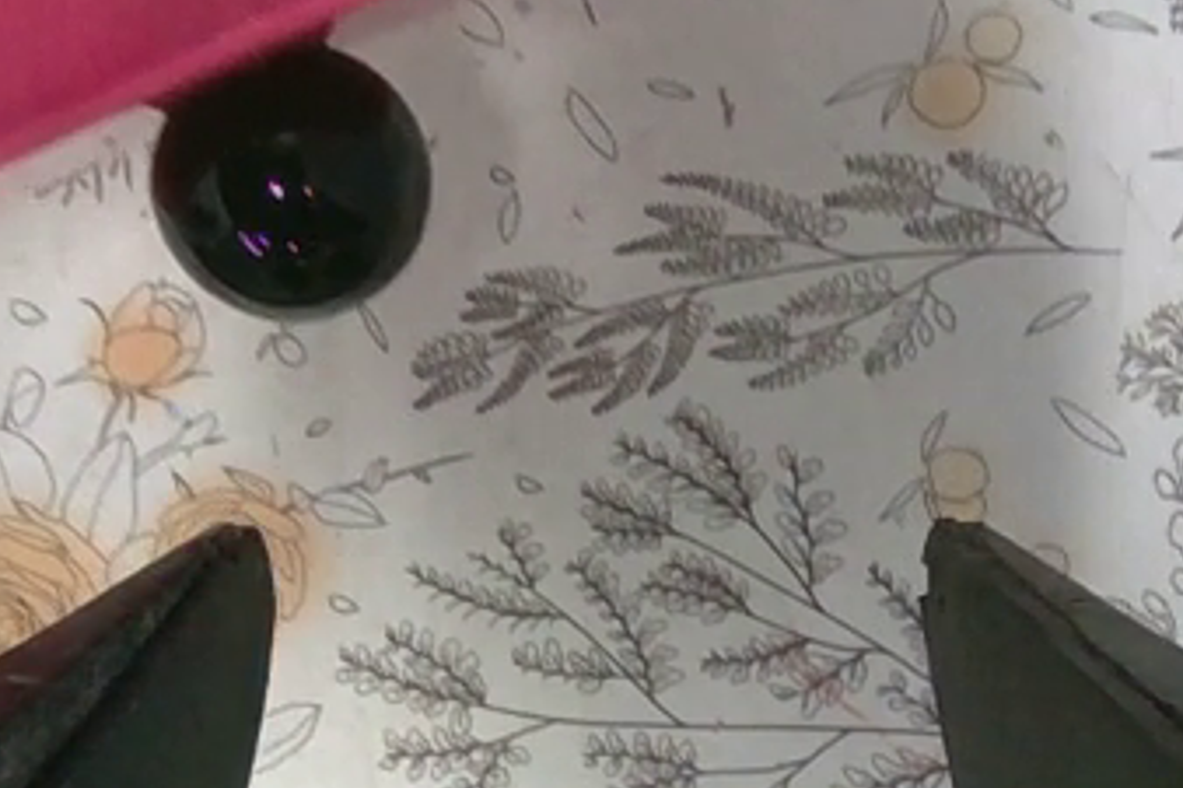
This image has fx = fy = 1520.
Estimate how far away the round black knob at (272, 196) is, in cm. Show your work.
Physical span ≈ 2.9 cm
Opposite edges: (171, 240), (418, 133)
Apparent span = √((418 - 171)² + (240 - 133)²) = 269 px
Depth = focal length · physical span / apparent span = 1520 · 2.9 / 269 = 16.4 cm
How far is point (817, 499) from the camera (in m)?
0.24
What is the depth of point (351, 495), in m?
0.25
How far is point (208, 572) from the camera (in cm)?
12.9
